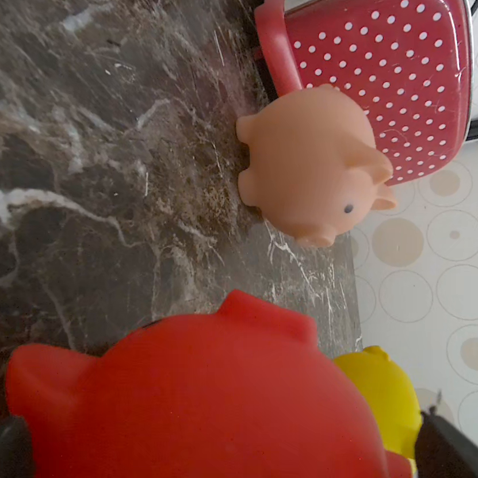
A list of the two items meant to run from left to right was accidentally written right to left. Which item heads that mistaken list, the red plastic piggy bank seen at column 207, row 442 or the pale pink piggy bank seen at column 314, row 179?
the pale pink piggy bank

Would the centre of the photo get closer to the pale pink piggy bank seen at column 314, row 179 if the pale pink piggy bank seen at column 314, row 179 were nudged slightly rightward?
no

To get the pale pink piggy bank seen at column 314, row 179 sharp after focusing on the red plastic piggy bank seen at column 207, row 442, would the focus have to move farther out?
yes

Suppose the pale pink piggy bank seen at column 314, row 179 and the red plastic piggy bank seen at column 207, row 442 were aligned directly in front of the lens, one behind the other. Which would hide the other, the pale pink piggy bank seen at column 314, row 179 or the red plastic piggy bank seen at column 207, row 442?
the red plastic piggy bank

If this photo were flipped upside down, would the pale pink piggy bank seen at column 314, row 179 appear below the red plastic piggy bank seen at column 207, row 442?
yes

